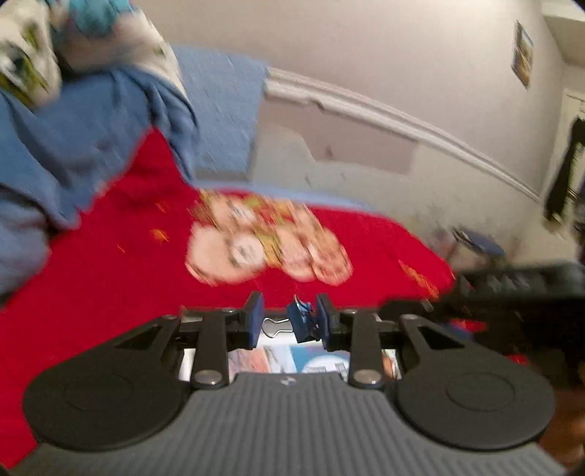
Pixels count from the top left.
I'd like to know which is nearer the camera: pixel (481, 119) or the dark blue binder clip at (301, 322). -> the dark blue binder clip at (301, 322)
Now determine: pixel (343, 227) or the stool at (479, 245), which is farther from the camera? -> I think the stool at (479, 245).
Camera distance of the shallow black box at (318, 361) (meters)? -> Roughly 0.282 metres from the viewpoint.
what depth is pixel (437, 403) at
In meters, please. -> It's 0.045 metres away.
Can you see whether pixel (212, 245) or pixel (454, 187) is farther from the camera? -> Pixel (454, 187) lies farther out.
Measure how far pixel (153, 266) and the dark blue binder clip at (301, 322) are from each other. In meters, please. -> About 0.296 metres, straight-line.
